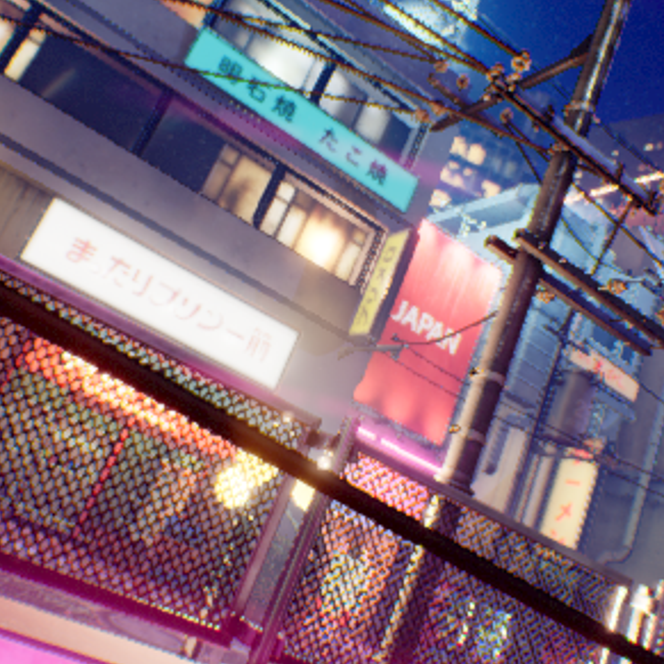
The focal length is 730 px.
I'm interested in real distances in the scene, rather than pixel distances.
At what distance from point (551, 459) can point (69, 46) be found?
52.2ft

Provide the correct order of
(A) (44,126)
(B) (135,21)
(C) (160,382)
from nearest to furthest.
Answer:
1. (C) (160,382)
2. (A) (44,126)
3. (B) (135,21)

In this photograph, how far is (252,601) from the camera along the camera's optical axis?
44.6ft

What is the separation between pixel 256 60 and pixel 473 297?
324 inches

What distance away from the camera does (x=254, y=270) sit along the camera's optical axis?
14.6m

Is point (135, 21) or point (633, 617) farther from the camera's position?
point (135, 21)

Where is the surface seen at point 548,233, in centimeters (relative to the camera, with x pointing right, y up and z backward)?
(158, 73, -536)

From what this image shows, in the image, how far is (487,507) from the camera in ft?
14.2

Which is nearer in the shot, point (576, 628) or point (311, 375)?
point (576, 628)

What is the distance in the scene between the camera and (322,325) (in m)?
15.3

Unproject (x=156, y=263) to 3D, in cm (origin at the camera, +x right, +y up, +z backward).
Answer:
(-335, 133, -1373)

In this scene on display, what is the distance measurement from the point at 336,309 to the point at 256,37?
6176mm

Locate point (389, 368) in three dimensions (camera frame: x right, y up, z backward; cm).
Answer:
(137, -84, -1790)

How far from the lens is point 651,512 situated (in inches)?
862

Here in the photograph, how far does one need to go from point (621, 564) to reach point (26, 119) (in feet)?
64.6

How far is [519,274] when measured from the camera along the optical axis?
5.27 metres

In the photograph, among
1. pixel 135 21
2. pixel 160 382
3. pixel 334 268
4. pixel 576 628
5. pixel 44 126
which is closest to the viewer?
pixel 160 382

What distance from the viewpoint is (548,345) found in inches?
794

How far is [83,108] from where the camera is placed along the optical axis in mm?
13716

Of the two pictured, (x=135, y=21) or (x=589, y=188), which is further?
(x=589, y=188)

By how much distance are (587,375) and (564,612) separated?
15.5 meters

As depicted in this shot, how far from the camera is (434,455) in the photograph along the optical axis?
59.1 ft

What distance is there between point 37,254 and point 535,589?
41.8 feet
